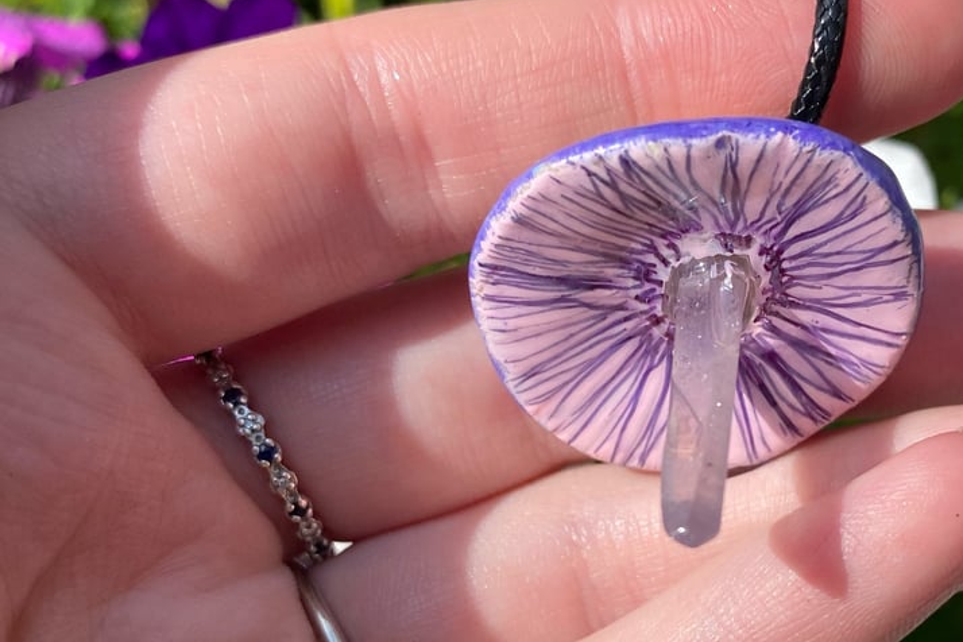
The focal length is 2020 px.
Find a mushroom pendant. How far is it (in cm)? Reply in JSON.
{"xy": [702, 281], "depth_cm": 14.8}
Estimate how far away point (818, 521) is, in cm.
15.0
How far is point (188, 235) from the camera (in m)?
0.165
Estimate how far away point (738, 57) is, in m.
0.164
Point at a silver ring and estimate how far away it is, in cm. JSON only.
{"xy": [269, 459], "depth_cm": 17.4}
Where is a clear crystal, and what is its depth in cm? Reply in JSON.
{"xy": [702, 391], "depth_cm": 14.6}
